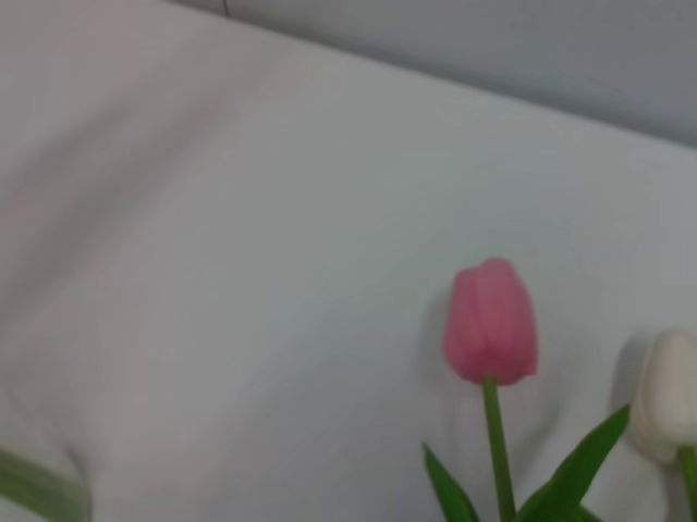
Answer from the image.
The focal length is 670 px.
The spot at pixel (155,156) sits 38.0 cm from the camera.
Looking at the spot at pixel (344,376) and the spot at pixel (525,183), what sits nearer the lens is the spot at pixel (344,376).
The z-distance from the camera to the spot at pixel (44,132) is 39.7 cm.
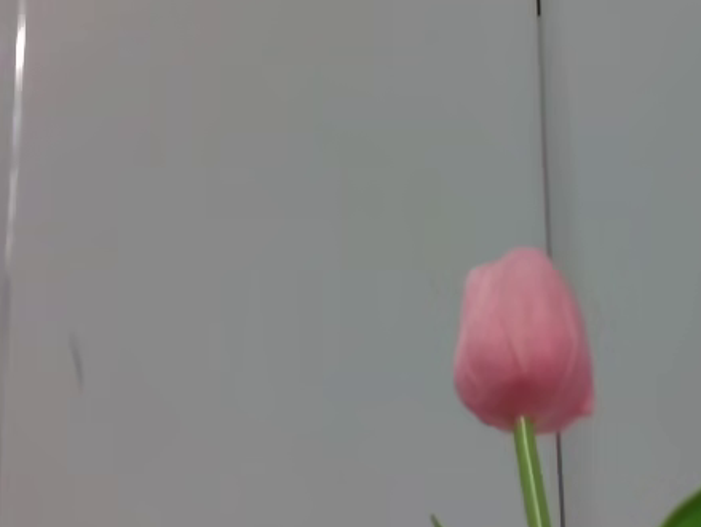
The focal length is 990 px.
The spot at pixel (256,312) sits 65.7 cm from the camera.
Looking at the spot at pixel (181,345) and the spot at pixel (700,43), what sits nearer the lens is the spot at pixel (181,345).
The z-distance from the camera to the spot at pixel (582,278) is 74.0 cm.
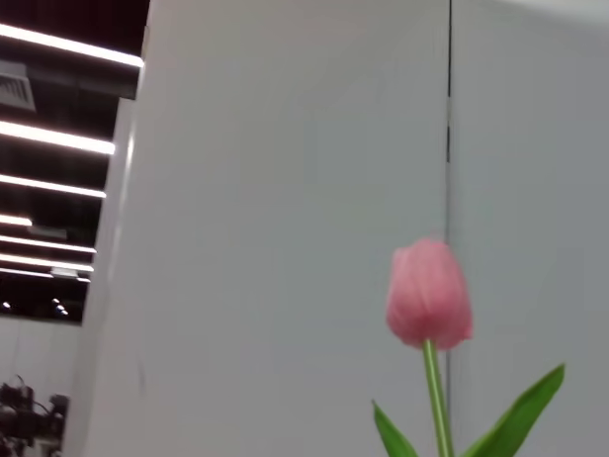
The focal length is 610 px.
The spot at pixel (518,302) sits 74.0 cm from the camera.
Looking at the spot at pixel (38,273) and the spot at pixel (397,157), what sits nearer the lens is the spot at pixel (397,157).
The z-distance from the camera to the spot at pixel (226,438) is 61.1 cm.
